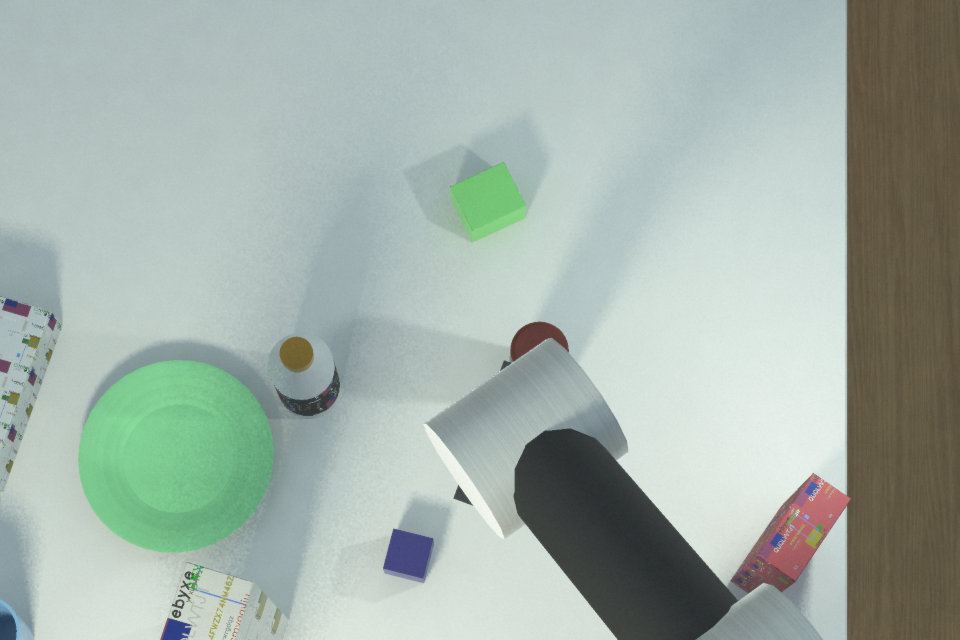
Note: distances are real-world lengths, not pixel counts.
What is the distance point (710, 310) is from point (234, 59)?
1.774 ft

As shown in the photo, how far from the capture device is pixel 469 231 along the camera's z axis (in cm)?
195.5

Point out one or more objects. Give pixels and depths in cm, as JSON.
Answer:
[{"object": "bottle", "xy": [304, 375], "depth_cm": 180.7}, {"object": "cube", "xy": [408, 555], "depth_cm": 185.8}]

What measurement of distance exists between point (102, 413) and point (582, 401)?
601 millimetres

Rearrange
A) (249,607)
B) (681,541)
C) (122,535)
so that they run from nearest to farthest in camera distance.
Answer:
(681,541) → (249,607) → (122,535)

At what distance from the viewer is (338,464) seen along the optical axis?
1.918 meters

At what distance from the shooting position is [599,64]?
2.019m

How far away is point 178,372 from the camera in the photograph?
6.308ft

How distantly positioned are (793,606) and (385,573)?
63.4 centimetres

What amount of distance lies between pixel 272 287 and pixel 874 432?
1189mm

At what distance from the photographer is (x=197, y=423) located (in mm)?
1924

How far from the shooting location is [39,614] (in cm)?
188.3

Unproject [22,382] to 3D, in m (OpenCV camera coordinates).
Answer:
(-0.429, 0.059, 1.875)

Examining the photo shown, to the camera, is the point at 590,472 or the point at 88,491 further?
the point at 88,491

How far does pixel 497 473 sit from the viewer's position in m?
1.489

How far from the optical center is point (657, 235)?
6.479ft

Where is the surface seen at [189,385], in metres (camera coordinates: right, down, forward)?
(-0.280, 0.063, 1.925)

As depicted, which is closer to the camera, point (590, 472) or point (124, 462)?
point (590, 472)
